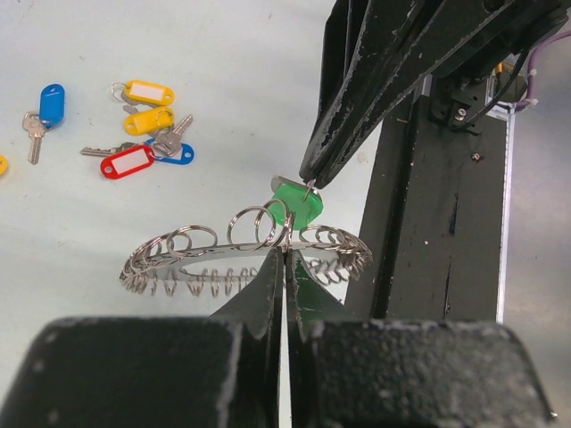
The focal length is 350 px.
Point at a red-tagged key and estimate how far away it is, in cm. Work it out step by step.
Location: (134, 160)
Endpoints: (101, 172), (154, 152)
Size in pixels = sqrt((154 - 101)**2 + (172 - 152)**2) = 57 px
True size ~ 5.0 cm
Depth = focal length * true size / size in pixels = 350 * 5.0 / 57 = 30.7 cm
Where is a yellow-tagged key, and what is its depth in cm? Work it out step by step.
Location: (149, 120)
Endpoints: (124, 128), (173, 114)
Size in pixels = sqrt((173 - 124)**2 + (128 - 114)**2) = 51 px
True size ~ 4.9 cm
Depth = focal length * true size / size in pixels = 350 * 4.9 / 51 = 33.6 cm
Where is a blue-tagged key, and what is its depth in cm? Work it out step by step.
Location: (52, 98)
Endpoints: (40, 105), (63, 107)
Size in pixels = sqrt((63 - 40)**2 + (107 - 105)**2) = 23 px
True size ~ 2.0 cm
Depth = focal length * true size / size in pixels = 350 * 2.0 / 23 = 30.4 cm
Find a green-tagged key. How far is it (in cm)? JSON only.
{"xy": [290, 192], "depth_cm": 14.8}
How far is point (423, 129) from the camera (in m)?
0.412
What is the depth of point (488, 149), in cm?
42.2
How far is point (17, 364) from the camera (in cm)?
26.5
